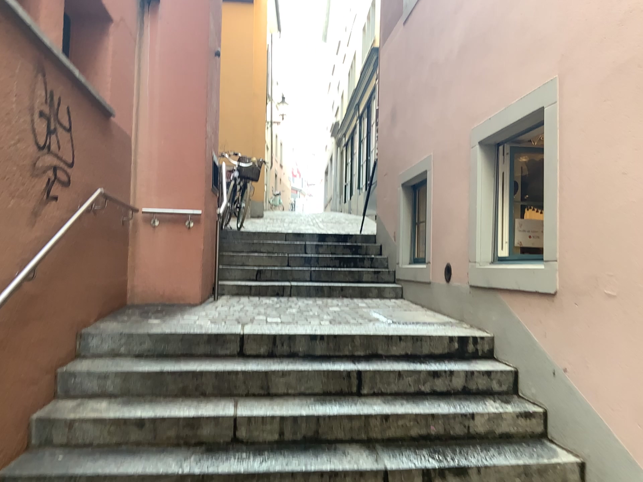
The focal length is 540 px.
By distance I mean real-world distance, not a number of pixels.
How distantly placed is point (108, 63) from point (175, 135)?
2.99 feet

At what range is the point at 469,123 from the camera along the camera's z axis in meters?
4.20

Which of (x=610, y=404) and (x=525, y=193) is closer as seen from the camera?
(x=610, y=404)

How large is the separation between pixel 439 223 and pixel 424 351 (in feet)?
5.10

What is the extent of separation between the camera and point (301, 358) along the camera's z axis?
11.6ft

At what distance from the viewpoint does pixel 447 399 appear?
3217 mm

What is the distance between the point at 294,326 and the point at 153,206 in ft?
5.98

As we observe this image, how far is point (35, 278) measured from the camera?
2670mm

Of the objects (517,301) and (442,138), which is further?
(442,138)

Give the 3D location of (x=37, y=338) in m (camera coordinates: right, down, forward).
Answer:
(-1.42, 0.50, 2.73)

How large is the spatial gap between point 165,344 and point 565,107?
9.10 feet

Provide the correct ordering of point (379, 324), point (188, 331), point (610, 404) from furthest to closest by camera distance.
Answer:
1. point (379, 324)
2. point (188, 331)
3. point (610, 404)

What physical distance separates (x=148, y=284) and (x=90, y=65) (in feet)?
6.11

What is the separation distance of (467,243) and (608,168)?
1.74 m

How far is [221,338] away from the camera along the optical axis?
3.54 metres

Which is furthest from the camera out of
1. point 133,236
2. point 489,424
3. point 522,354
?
point 133,236

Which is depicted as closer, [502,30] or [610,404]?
[610,404]

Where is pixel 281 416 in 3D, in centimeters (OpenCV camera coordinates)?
(-19, 93, 286)

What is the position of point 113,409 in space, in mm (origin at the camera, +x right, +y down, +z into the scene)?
(-1093, 904, 2887)

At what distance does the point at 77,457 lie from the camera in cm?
257

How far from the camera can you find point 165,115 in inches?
189

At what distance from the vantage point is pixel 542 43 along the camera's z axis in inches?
125

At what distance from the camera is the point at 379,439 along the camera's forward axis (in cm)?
284
